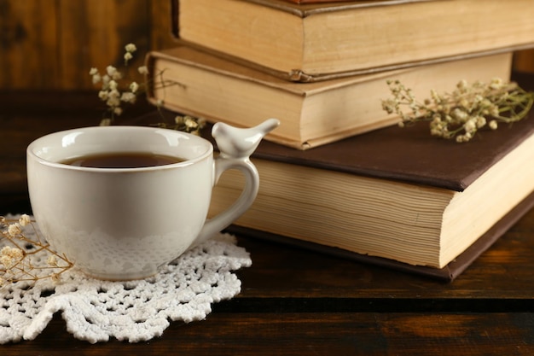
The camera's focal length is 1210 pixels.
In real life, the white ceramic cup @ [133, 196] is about 4.6 inches long.
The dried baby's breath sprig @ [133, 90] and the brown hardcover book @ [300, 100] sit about 4.5 inches from each other.
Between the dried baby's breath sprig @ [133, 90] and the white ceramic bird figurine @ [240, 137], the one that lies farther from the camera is the dried baby's breath sprig.
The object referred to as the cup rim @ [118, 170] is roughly 3.8 inches long.
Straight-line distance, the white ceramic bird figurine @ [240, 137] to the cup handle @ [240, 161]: 0.6 inches.
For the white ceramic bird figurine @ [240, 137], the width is 0.7 inches.
